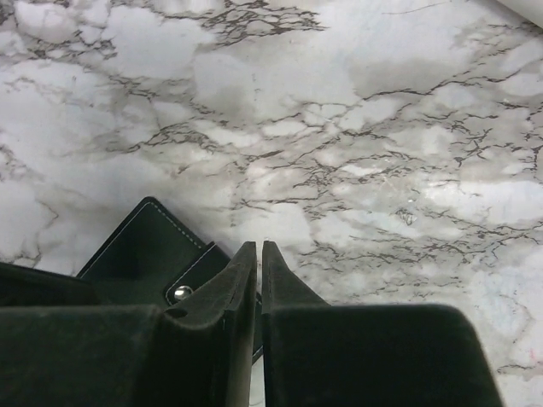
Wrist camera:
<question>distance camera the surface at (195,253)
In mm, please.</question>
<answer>Roughly 183 mm.</answer>
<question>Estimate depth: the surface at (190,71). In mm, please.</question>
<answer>It's roughly 196 mm from the lens.</answer>
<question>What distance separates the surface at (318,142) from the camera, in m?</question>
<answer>It's roughly 0.19 m from the lens.</answer>
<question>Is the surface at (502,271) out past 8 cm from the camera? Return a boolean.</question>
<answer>True</answer>
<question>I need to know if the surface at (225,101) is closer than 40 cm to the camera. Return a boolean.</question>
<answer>True</answer>
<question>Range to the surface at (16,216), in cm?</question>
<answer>21 cm from the camera.</answer>
